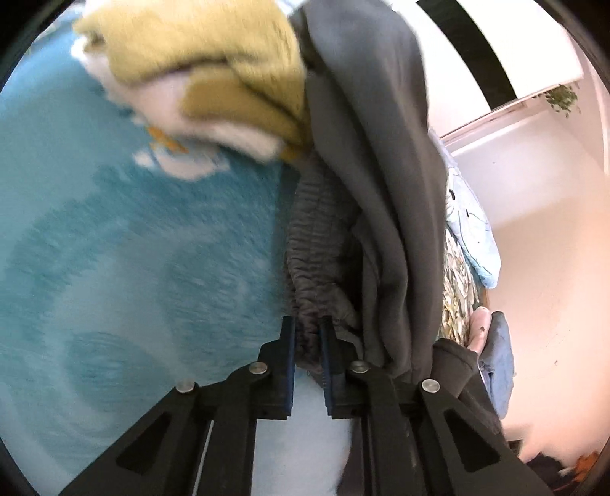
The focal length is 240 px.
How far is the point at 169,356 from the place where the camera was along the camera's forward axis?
0.12 metres

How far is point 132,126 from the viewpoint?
0.14 metres

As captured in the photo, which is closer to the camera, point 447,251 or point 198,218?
point 198,218

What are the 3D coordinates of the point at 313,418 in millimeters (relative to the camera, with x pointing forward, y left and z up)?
(165, -8, -129)

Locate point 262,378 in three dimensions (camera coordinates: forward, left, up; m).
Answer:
(0.070, 0.014, -0.038)

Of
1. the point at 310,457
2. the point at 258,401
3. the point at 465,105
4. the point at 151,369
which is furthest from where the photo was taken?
the point at 465,105

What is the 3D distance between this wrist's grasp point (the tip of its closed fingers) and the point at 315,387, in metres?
0.09

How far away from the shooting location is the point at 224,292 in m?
0.16

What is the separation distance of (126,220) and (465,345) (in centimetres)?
64.8

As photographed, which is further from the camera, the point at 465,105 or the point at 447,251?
the point at 465,105

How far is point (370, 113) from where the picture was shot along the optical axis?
0.284 ft

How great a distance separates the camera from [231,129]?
150mm

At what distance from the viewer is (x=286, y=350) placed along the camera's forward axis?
0.288ft

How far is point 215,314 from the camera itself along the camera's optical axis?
0.486 feet

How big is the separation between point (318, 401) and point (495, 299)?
2.20 m

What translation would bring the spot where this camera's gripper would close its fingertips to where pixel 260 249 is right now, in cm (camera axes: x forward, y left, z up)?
(5.6, 3.5, 4.6)

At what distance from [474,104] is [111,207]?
196.0cm

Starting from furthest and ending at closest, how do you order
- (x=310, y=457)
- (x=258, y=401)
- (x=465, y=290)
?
(x=465, y=290) > (x=310, y=457) > (x=258, y=401)

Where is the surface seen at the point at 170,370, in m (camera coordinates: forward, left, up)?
(0.116, 0.081, -0.065)

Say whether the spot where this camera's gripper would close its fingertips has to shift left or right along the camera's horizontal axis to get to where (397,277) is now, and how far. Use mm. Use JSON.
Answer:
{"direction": "right", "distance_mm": 46}

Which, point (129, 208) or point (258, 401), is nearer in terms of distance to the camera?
point (258, 401)

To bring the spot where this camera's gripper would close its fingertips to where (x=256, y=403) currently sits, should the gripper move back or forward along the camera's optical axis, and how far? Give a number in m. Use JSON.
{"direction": "back", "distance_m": 0.068}

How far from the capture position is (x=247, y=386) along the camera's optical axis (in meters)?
0.07

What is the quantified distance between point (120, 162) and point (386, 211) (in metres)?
0.19

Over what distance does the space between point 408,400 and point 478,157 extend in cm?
347.1

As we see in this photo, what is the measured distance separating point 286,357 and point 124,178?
0.16 meters

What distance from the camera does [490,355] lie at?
374mm
